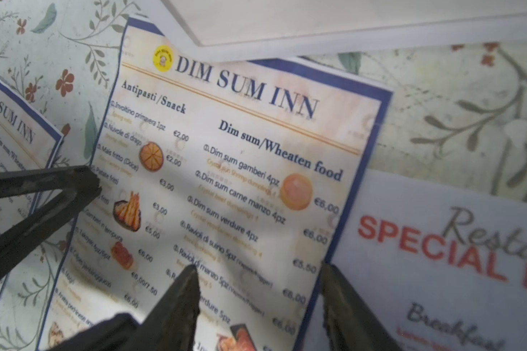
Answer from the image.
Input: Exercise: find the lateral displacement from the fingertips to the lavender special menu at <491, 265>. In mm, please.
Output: right: 74 millimetres
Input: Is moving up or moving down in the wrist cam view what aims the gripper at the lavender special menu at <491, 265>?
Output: up
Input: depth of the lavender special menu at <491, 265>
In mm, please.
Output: 80 millimetres
